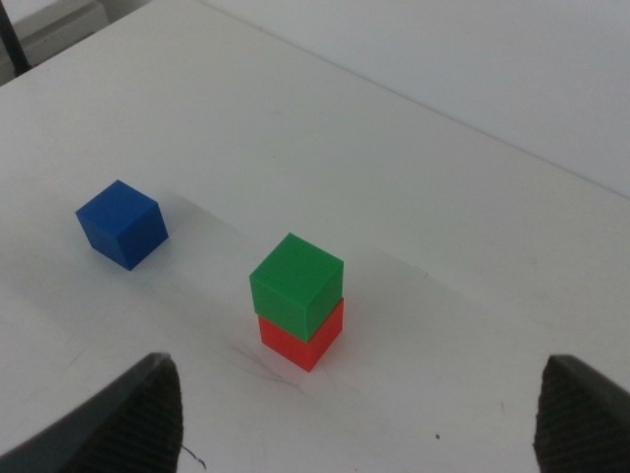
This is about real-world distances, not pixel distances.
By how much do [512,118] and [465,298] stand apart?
0.755 ft

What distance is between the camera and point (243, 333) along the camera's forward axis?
507mm

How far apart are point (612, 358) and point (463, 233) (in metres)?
0.171

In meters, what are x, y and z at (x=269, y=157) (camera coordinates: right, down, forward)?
(-0.049, -0.087, 0.647)

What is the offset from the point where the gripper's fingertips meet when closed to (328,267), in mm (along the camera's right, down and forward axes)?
(1, -10, 310)

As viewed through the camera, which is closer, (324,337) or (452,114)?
(324,337)

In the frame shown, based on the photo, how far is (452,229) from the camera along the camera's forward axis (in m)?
0.586

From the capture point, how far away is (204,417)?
0.460m

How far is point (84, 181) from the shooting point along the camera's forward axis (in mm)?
617

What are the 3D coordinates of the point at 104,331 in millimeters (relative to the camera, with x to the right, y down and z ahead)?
(-178, 81, 506)

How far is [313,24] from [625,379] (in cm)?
52.6

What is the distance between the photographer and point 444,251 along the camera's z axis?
569mm

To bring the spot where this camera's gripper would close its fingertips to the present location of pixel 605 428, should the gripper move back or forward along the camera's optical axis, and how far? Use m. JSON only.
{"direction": "back", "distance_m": 0.026}

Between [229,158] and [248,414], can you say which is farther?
[229,158]

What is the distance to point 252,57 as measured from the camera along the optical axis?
766 mm

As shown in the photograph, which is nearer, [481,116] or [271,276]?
[271,276]

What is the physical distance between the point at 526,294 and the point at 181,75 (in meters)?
0.480

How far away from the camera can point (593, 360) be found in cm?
49.7

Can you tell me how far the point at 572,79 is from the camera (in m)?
0.575

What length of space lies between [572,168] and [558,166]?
0.60 inches

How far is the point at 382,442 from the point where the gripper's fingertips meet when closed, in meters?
0.355

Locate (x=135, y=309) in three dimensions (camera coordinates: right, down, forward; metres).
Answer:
(-0.156, 0.064, 0.521)

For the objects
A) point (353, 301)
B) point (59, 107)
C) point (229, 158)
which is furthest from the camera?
point (59, 107)

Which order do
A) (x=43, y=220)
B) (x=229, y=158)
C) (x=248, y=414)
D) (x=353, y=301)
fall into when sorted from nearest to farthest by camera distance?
(x=248, y=414), (x=353, y=301), (x=43, y=220), (x=229, y=158)

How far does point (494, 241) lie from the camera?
57.9 centimetres

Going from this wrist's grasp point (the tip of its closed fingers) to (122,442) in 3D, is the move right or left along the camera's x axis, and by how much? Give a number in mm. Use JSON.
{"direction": "left", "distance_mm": 38}

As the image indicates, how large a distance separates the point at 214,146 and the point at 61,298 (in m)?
0.230
